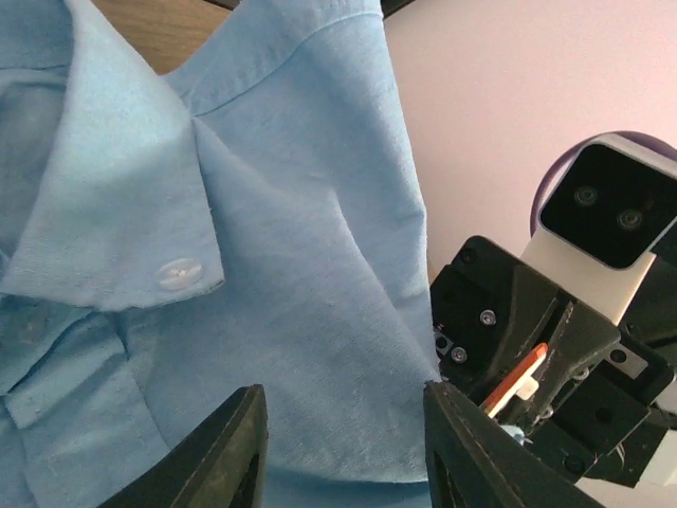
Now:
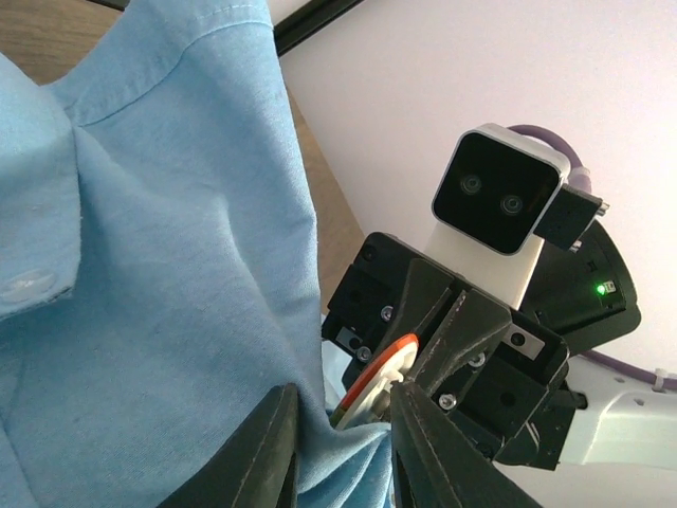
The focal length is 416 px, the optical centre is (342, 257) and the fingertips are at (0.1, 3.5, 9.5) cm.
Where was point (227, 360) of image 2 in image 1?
[352, 356]
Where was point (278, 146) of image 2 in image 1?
[391, 140]
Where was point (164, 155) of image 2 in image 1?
[272, 145]
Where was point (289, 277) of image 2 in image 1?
[400, 272]
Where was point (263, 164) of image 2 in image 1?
[374, 158]
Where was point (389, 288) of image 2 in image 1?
[488, 292]
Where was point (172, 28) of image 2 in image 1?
[289, 21]
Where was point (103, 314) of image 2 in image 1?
[224, 302]
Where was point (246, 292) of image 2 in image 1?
[376, 291]
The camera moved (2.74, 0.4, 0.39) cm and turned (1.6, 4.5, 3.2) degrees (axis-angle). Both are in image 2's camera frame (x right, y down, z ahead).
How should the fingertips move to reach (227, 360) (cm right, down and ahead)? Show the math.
Match in image 1: (352, 356)
Lens distortion: small
Without the rotation = (352, 356) rotated by (-1.6, -4.5, -3.2) degrees = (325, 369)
Disparity in x = 325 - 227 = 98 px
Pixels from centre = 325 - 342 = -17 px
Depth = (focal length · move right - pixels from centre · move ahead) / disparity = (416 · 2.74 - (-17) · 0.39) / 98 = (1139.84 - (-6.63)) / 98 = 1146.47 / 98 = 11.7 cm
Right of the camera = (x - centre x) · depth / focal length = (227 - 342) · 11.7 / 416 = -3.2 cm
Down from the camera = (y - centre y) · depth / focal length = (360 - 257) · 11.7 / 416 = 2.9 cm
Offset = (right, down, depth) - fingertips = (-3.2, 2.9, 11.7) - (0.1, 3.5, 9.5) = (-3.3, -0.6, 2.2) cm
Between the fingers? no
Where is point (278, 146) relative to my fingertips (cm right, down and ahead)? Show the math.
Match in image 1: (391, 140)
Lens distortion: small
Without the rotation = (391, 140) rotated by (-1.6, -4.5, -3.2) degrees = (352, 151)
Disparity in x = 352 - 278 = 74 px
Pixels from centre = 352 - 342 = 10 px
Depth = (focal length · move right - pixels from centre · move ahead) / disparity = (416 · 2.74 - 10 · 0.39) / 74 = (1139.84 - 3.9) / 74 = 1135.94 / 74 = 15.4 cm
Right of the camera = (x - centre x) · depth / focal length = (278 - 342) · 15.4 / 416 = -2.4 cm
Down from the camera = (y - centre y) · depth / focal length = (146 - 257) · 15.4 / 416 = -4.1 cm
Offset = (right, down, depth) - fingertips = (-2.4, -4.1, 15.4) - (0.1, 3.5, 9.5) = (-2.5, -7.6, 5.9) cm
Between the fingers? no
